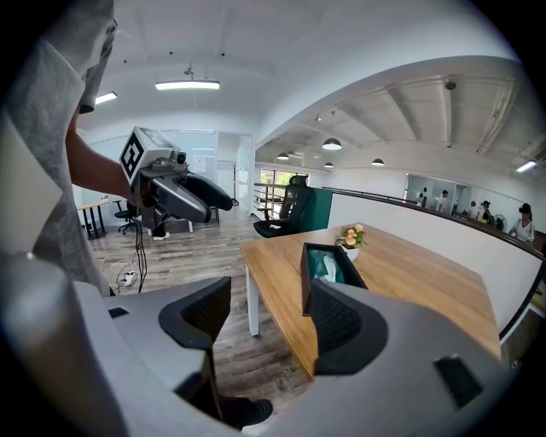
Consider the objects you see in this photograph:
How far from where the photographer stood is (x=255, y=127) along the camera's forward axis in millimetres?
3290

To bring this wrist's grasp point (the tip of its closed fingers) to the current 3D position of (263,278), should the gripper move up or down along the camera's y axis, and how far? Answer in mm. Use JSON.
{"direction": "down", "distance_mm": 142}

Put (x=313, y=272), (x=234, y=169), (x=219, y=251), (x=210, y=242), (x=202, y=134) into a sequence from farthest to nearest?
(x=234, y=169) → (x=202, y=134) → (x=210, y=242) → (x=219, y=251) → (x=313, y=272)

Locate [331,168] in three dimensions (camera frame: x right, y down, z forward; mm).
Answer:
(3644, -2918, 7369)

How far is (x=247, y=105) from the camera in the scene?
2968 mm

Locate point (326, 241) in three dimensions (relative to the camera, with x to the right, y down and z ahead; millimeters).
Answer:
(280, 138, 641)

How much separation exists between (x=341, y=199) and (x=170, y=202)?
4.380ft

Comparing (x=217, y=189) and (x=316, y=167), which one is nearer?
(x=217, y=189)

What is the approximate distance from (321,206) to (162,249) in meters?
2.458

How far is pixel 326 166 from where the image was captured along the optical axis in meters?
7.056

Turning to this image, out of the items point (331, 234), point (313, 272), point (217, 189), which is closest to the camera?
point (217, 189)

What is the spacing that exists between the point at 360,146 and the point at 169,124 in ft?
26.039

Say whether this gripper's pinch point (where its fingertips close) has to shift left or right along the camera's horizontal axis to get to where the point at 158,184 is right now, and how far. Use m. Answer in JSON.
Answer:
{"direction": "left", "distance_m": 0.146}

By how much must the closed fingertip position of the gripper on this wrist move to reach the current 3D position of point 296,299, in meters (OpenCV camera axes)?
(0.068, 0.167, 0.191)

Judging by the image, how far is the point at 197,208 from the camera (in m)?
0.144

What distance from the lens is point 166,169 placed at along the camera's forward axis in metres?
0.159

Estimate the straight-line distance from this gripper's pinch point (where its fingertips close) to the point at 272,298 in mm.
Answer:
252

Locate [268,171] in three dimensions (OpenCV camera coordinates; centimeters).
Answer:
(-23.4, -206.5, 582.2)

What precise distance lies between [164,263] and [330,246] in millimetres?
2002

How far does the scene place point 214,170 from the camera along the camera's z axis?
10.415 feet

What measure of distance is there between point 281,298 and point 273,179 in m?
6.036

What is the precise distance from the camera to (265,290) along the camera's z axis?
0.323 m

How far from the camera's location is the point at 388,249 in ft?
1.784

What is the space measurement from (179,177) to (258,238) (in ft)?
7.454

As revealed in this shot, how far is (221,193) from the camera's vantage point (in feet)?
0.692

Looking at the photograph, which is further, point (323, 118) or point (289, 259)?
point (323, 118)

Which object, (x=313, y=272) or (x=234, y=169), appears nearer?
(x=313, y=272)
